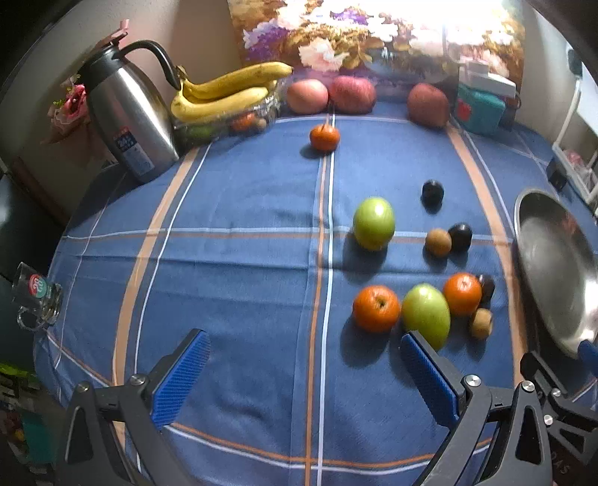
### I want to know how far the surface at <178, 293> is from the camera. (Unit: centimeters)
21.5

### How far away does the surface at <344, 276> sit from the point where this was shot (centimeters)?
20.1

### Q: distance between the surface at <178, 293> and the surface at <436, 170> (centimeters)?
34.2

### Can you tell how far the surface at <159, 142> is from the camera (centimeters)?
28.5

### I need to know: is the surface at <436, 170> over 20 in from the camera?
No.

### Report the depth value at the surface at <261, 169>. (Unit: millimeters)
278

